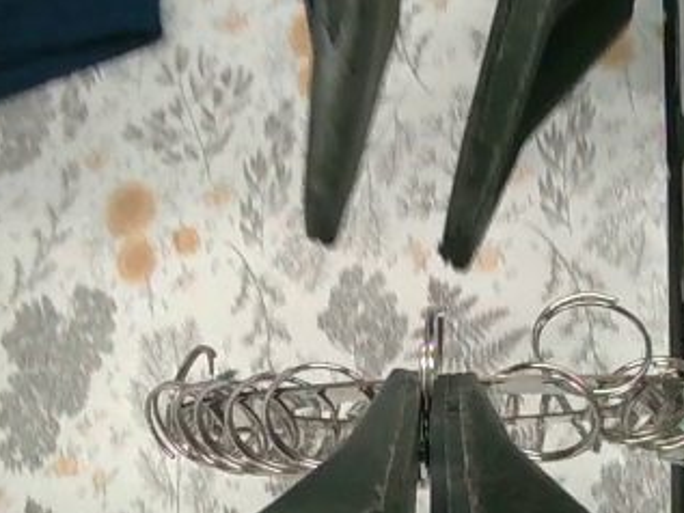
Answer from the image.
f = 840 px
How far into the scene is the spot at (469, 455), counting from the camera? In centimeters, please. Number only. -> 9.9
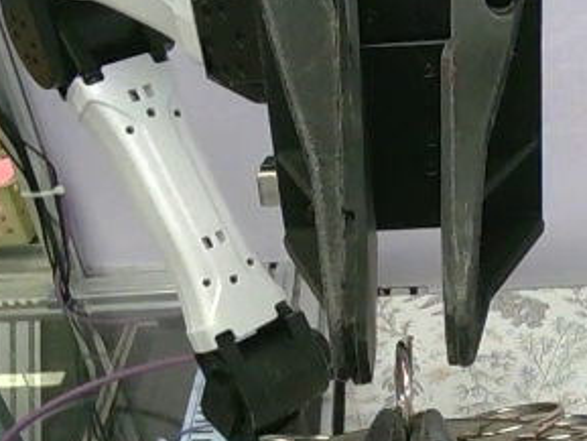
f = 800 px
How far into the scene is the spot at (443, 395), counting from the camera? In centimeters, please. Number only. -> 68.7
